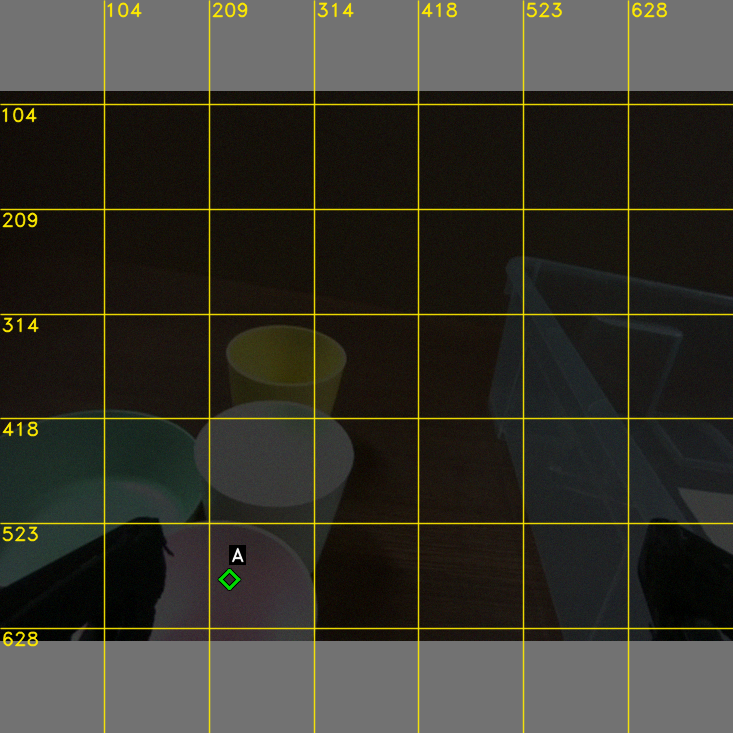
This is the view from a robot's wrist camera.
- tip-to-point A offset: Left by 2.9 inches, down by 3.9 inches, forward by 3.0 inches.
